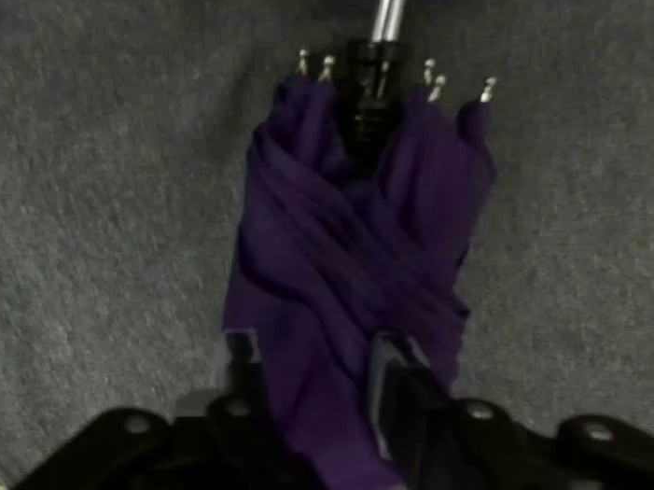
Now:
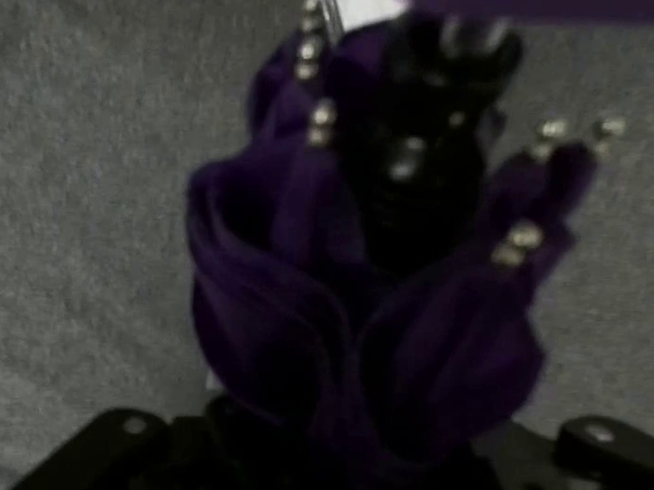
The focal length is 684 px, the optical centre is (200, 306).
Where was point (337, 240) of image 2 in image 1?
moved
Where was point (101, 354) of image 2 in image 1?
hidden
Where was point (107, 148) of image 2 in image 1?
hidden
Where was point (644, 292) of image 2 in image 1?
out of view
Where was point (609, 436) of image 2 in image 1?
on the gripper
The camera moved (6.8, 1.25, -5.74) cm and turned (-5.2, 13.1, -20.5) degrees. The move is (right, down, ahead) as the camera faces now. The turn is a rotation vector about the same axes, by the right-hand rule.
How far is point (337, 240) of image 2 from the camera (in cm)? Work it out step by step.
In image 1: it moved, so can't triangulate
Depth ~ 11.7 cm
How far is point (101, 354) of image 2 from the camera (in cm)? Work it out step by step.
In image 1: hidden, so can't triangulate
Depth ~ 32.4 cm
